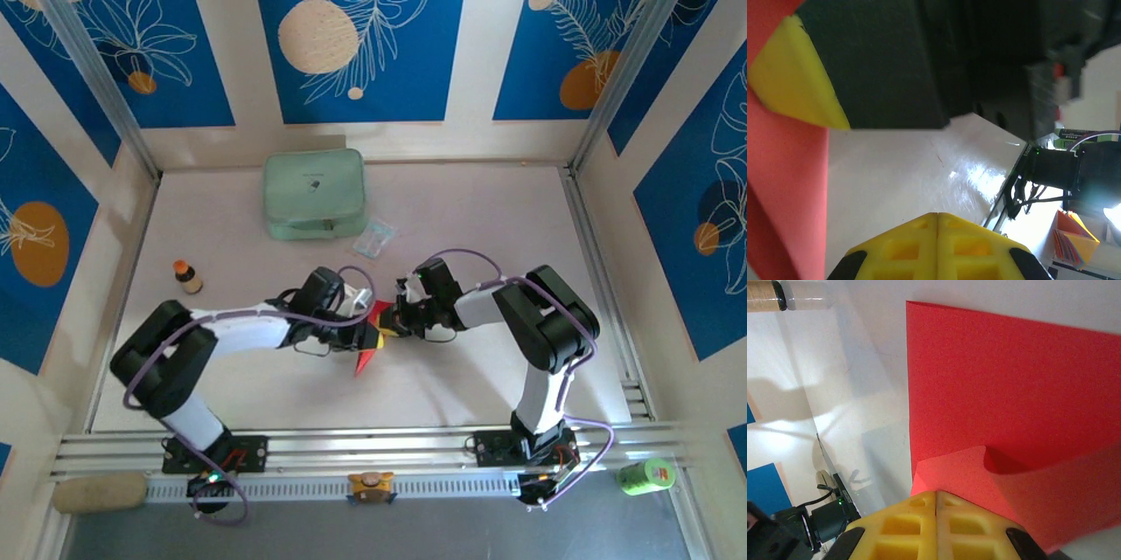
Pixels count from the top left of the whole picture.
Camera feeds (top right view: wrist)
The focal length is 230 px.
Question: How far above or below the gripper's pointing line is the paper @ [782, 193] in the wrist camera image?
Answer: 0.008 meters up.

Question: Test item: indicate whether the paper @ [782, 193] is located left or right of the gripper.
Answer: Left.

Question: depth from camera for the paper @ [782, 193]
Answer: 0.099 meters.

